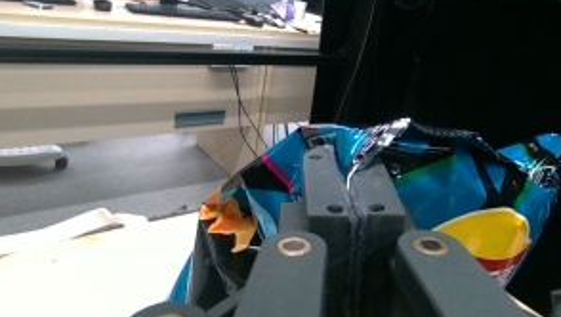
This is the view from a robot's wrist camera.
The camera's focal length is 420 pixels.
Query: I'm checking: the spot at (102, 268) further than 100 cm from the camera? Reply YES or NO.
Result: NO
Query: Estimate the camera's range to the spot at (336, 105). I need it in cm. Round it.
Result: That's 166 cm.
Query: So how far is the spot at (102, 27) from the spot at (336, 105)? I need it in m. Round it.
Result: roughly 0.88 m
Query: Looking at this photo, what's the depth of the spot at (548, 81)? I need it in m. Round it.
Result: 1.15 m, roughly.
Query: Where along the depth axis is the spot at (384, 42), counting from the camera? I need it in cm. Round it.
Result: Somewhere near 153 cm.
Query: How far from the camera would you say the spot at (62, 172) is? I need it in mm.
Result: 1862 mm from the camera.
